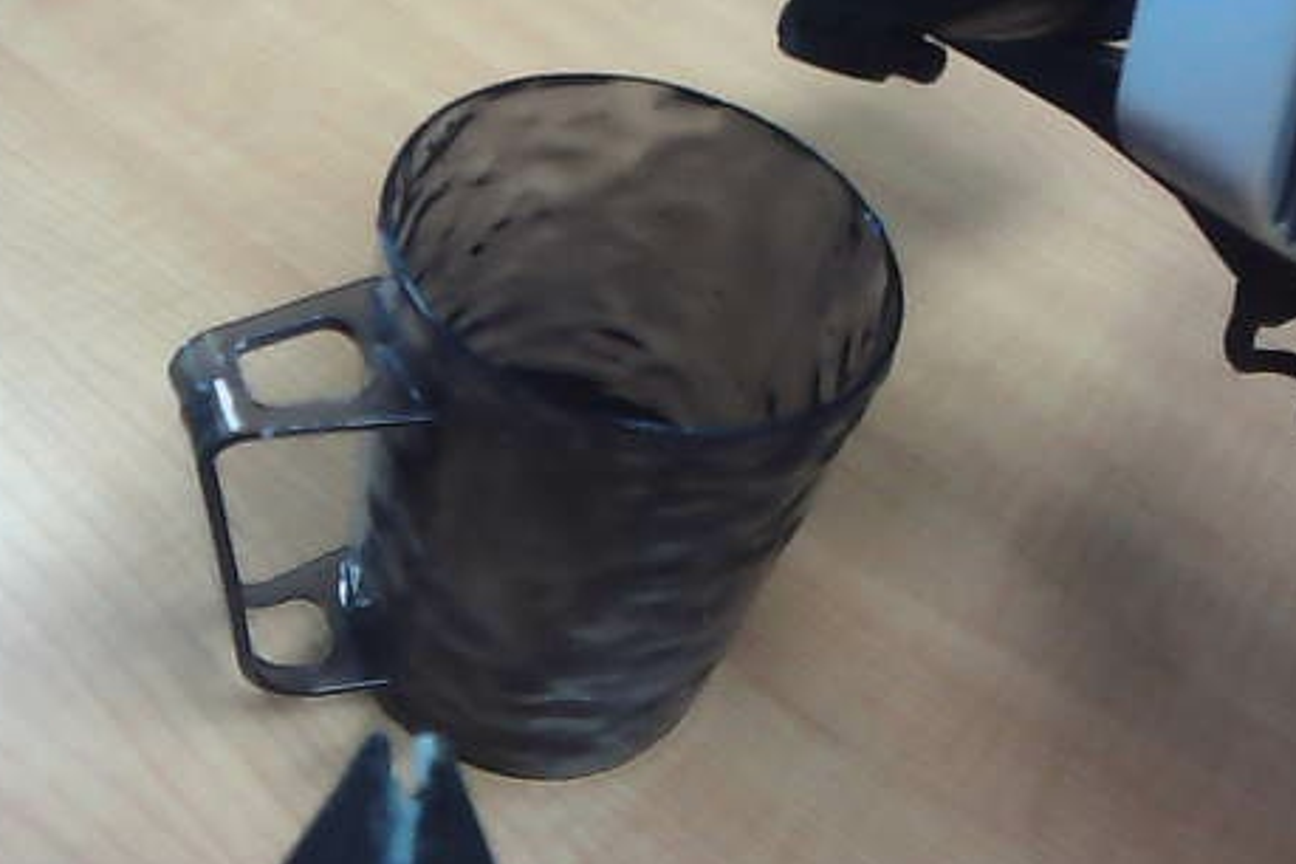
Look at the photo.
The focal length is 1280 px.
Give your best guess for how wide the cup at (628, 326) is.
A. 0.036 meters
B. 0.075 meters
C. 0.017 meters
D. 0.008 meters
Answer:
B
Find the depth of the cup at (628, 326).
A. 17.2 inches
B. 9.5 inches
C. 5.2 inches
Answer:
B
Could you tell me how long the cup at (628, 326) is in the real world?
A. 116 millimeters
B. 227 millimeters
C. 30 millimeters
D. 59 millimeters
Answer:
A
